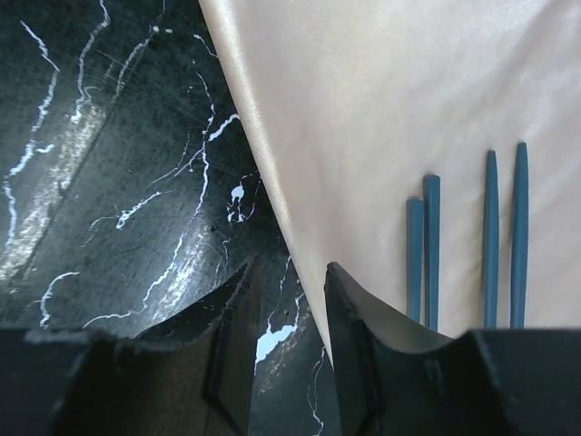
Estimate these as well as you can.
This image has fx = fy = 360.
Gripper pointing at the slim dark blue utensil at pixel (414, 203) with under 0.03 m of offset from its axis?
No.
Tell me the along-axis distance from the gripper's tips to the slim dark blue utensil at pixel (414, 203). Measure in meters.
The approach depth from the fingertips to the slim dark blue utensil at pixel (414, 203) is about 0.045 m.
